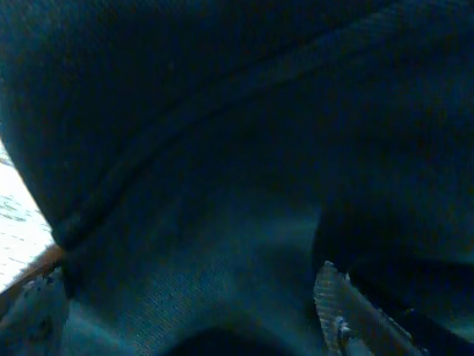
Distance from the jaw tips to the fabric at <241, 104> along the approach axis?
About 2.0 centimetres.
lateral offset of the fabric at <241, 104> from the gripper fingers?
Roughly 1.3 centimetres to the right for the fabric at <241, 104>.
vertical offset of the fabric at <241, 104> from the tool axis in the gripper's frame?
In the gripper frame, the vertical correction needed to align with the fabric at <241, 104> is 4.0 centimetres up.
